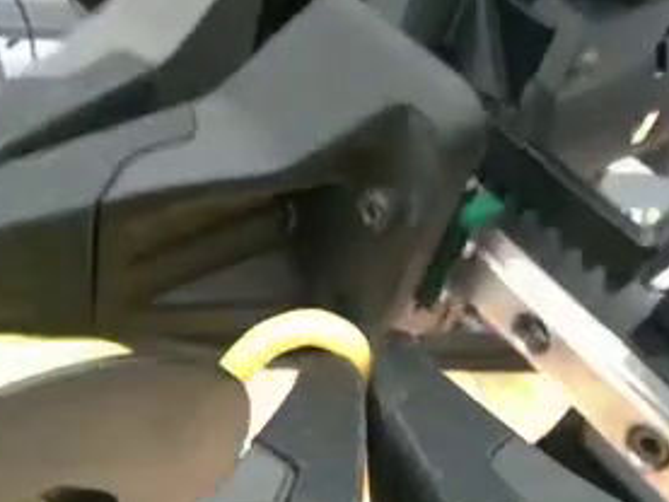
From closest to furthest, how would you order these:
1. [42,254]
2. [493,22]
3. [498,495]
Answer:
[498,495], [42,254], [493,22]

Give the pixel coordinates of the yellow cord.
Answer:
[22,370]

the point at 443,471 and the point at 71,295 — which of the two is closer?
the point at 443,471

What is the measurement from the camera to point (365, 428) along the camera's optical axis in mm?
86

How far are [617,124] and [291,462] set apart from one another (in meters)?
0.103

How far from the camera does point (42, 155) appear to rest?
3.73 inches

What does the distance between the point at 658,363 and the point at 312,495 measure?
6.1cm

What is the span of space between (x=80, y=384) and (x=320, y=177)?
3.9 cm

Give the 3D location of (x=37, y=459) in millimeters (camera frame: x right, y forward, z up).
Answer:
(-37, 94, -26)

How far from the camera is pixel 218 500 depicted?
6.2cm

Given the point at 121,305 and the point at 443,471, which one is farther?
the point at 121,305

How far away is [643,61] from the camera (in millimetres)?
139

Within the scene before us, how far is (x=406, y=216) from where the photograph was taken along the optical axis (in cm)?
10.1

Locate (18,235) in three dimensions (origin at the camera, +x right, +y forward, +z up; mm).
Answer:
(-37, 88, 2)

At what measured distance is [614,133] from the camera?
0.480 ft

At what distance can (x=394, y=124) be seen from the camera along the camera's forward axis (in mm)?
97

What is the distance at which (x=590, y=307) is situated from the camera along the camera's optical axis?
4.28 inches
